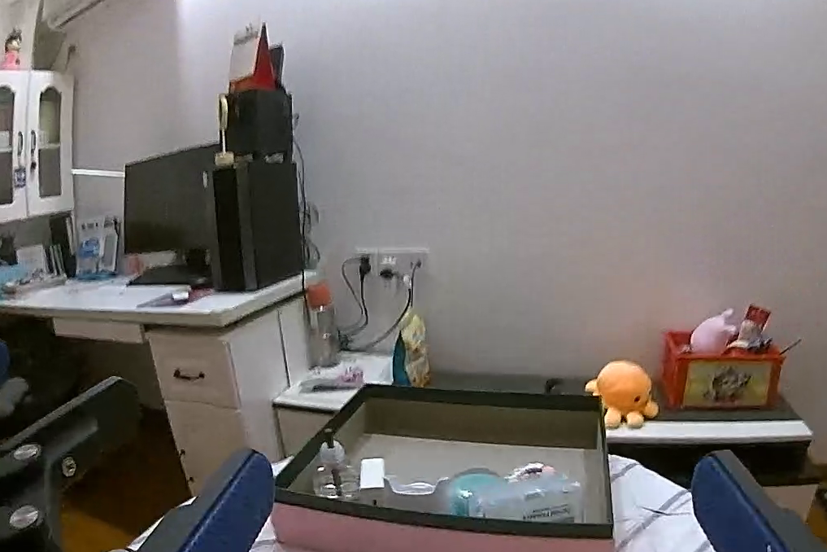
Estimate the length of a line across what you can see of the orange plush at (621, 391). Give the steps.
Physical size ~ 18.2 cm
Opposite edges: (606, 364), (641, 427)
Size in pixels = sqrt((641 - 606)**2 + (427 - 364)**2) = 72 px
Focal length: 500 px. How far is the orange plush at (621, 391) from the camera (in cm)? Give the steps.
Distance from the camera = focal length * physical size / size in pixels = 500 * 18.2 / 72 = 126.4 cm
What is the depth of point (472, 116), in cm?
138.3
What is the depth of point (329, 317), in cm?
151.4
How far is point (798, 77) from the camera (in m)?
1.163
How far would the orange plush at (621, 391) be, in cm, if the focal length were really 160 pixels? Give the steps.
Distance from the camera = focal length * physical size / size in pixels = 160 * 18.2 / 72 = 40.4 cm
